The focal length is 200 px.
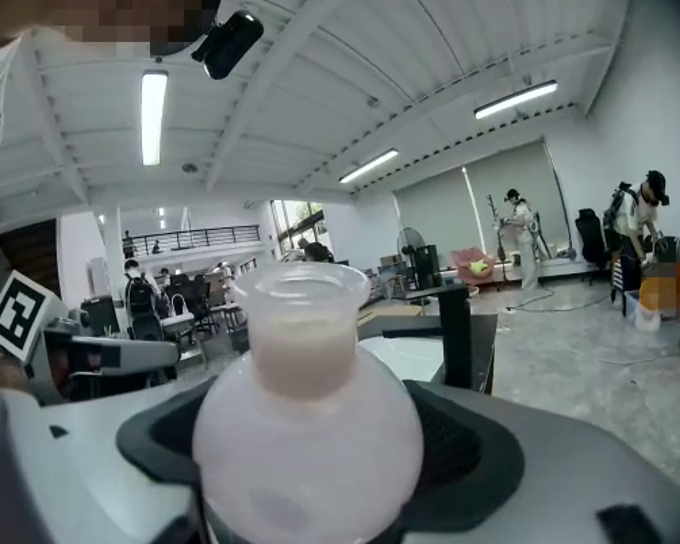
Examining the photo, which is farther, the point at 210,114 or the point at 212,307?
the point at 212,307

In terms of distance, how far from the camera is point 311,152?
296.0cm

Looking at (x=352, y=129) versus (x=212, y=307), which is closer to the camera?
(x=352, y=129)

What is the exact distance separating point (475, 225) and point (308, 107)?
11.918 feet

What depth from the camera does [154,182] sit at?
2.18 meters

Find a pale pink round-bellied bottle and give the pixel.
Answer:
(306, 431)

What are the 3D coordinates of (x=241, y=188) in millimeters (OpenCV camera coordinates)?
(-1739, -1529, 3270)

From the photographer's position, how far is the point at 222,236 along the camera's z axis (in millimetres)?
7727

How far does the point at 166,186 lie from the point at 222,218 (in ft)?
18.19

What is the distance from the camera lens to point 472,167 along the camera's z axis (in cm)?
353.4

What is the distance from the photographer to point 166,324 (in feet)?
6.77

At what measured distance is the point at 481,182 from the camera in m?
3.48

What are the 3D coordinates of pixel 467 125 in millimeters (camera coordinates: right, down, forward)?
(2180, -2444, 2788)

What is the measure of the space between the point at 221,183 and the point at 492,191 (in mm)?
4948

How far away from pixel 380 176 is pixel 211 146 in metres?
3.63

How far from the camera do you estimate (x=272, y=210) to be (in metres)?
7.68

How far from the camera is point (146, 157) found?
53.85 inches

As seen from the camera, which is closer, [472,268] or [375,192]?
[472,268]
